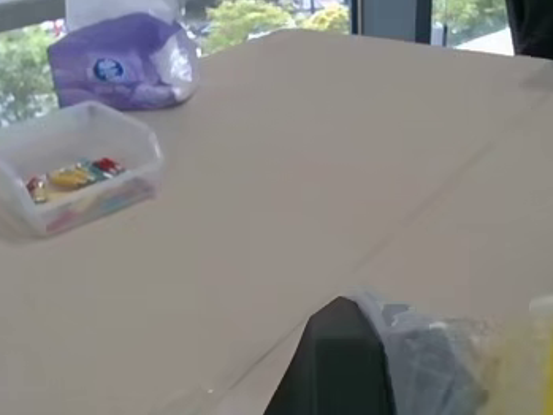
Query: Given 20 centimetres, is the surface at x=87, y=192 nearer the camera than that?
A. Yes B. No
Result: B. No
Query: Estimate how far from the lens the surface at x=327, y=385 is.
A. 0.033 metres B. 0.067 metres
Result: B. 0.067 metres
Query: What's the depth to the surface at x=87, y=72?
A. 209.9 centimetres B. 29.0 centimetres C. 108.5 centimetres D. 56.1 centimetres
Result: D. 56.1 centimetres
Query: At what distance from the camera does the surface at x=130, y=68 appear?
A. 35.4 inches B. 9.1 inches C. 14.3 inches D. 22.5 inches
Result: D. 22.5 inches
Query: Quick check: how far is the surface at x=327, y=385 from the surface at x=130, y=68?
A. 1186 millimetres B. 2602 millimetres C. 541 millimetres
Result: C. 541 millimetres
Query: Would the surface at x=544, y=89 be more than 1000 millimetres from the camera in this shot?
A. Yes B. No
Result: B. No
